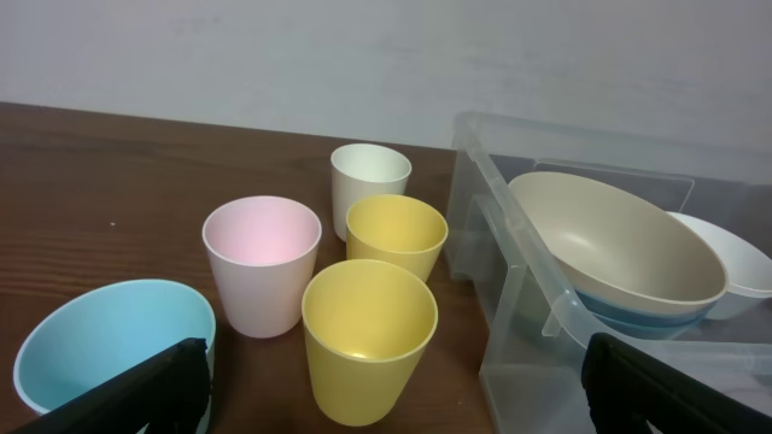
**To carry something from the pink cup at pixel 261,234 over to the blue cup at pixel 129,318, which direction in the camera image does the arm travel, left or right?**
left

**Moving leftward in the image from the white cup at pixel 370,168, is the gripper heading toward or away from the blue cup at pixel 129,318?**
toward

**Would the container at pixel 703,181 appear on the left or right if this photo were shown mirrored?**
left

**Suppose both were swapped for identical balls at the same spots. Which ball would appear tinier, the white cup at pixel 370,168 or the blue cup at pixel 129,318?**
the white cup

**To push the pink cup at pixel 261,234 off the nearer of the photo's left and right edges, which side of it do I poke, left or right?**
right

